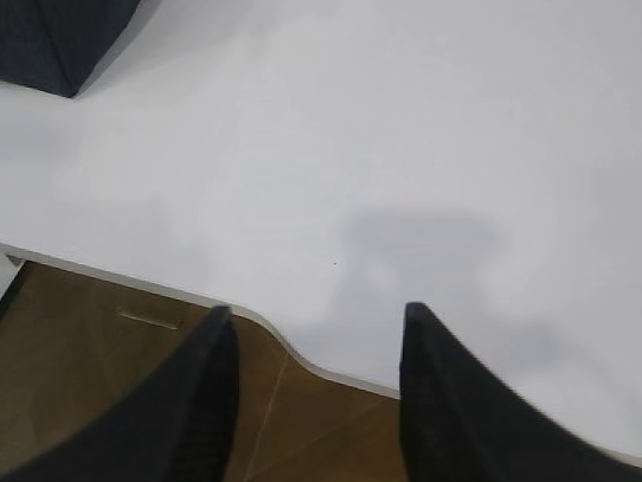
Question: How much greater is the camera distance to point column 357, row 33 than to the spot located at column 37, row 20? Use a full sentence.
Answer: Depth-wise, point column 357, row 33 exceeds the spot located at column 37, row 20 by 117 mm.

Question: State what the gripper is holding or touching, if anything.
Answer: Nothing, it appears empty

Question: How much larger is the depth of point column 290, row 449 than that of point column 418, row 229? Use a full sentence.
Answer: The range offset of point column 290, row 449 beyond point column 418, row 229 is 717 mm.

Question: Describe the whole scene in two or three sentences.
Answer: A mostly bare white tabletop with a curved step in its front edge fills most of the view, with a brown surface visible below it. Part of a dark object sits in the top left corner. Two dark, blurry gripper fingers reach in from the bottom.

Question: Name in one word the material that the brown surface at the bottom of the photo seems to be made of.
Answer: Wood

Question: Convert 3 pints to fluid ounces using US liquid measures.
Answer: 3 US pints is equal to 48 US fluid ounces.

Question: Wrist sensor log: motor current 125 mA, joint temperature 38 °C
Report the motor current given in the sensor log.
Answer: 125 mA

Question: What distance is point column 399, row 11 from the camera at? Use a full sentence.
Answer: The distance from the camera to point column 399, row 11 comes out to 521 mm.

Question: Let me know the depth of point column 617, row 393. Use a full sentence.
Answer: The distance between the lens and point column 617, row 393 is 343 mm.

